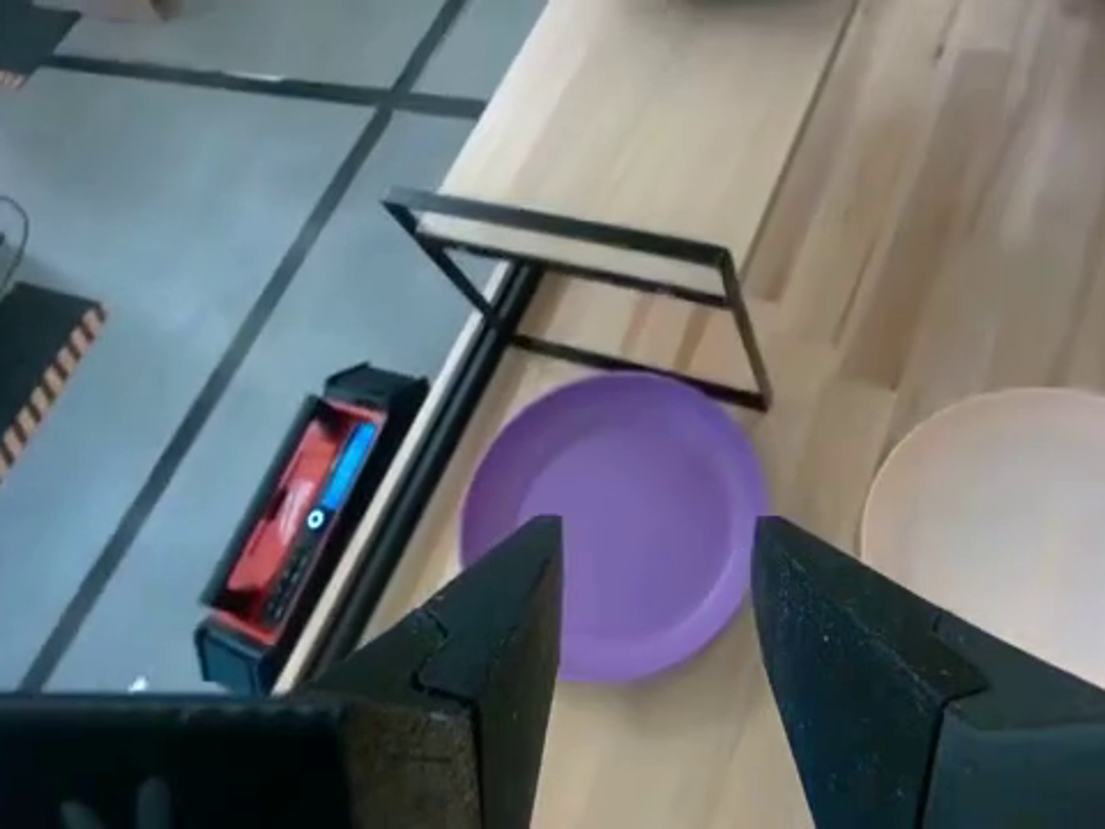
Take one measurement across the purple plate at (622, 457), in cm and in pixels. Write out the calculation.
Physical span ≈ 19.3 cm
Opposite edges: (527, 409), (719, 633)
Span in the image = sqrt((719 - 527)^2 + (633 - 409)^2) = 295 px
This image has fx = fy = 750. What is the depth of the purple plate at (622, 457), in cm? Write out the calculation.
Depth = focal length * physical span / span in the image = 750 * 19.3 / 295 = 49.1 cm
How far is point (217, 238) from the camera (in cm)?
217.0
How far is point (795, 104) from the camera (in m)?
0.39
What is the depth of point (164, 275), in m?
2.17
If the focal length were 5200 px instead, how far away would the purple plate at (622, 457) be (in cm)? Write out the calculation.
Depth = focal length * physical span / span in the image = 5200 * 19.3 / 295 = 340.2 cm
